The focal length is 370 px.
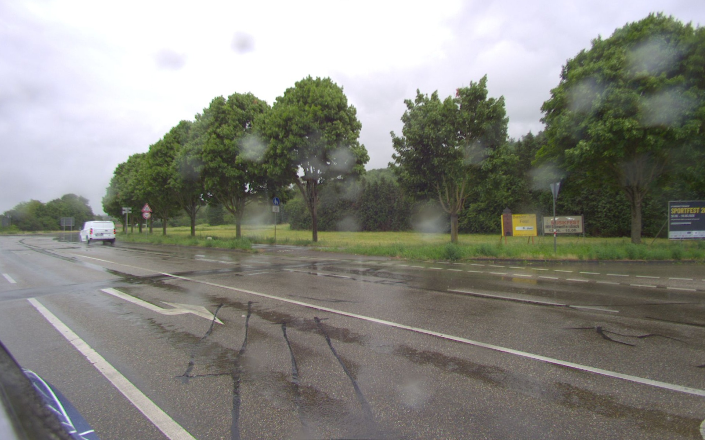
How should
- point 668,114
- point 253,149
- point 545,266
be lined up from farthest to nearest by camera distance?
point 253,149 → point 668,114 → point 545,266

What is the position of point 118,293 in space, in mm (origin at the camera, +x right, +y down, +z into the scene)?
(-4886, 1564, 7847)

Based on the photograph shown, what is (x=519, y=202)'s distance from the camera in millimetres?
42564

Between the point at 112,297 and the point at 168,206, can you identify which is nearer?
the point at 112,297

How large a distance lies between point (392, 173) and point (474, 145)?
487 cm

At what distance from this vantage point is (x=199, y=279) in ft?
31.9

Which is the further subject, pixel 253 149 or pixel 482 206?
pixel 482 206

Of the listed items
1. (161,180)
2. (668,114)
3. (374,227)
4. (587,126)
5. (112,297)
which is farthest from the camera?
(374,227)

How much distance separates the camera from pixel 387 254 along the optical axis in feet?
56.1

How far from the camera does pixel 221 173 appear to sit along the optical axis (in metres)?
27.6

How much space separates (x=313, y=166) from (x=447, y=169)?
9211mm

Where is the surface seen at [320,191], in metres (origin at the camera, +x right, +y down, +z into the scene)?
(-1.80, -1.77, 24.38)

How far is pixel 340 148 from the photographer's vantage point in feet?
72.7

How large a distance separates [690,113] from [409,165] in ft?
41.2

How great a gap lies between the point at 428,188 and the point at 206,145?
56.4ft

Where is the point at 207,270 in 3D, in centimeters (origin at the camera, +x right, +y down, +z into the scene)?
(-457, 164, 1201)

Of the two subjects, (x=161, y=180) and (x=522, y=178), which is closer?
(x=161, y=180)

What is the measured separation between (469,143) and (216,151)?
706 inches

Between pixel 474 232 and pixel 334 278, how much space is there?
37812 mm

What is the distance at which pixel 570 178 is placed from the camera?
20.5 m

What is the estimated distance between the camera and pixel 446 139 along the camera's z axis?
1953cm

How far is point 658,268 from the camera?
44.8 feet

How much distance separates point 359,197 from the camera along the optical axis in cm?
6300
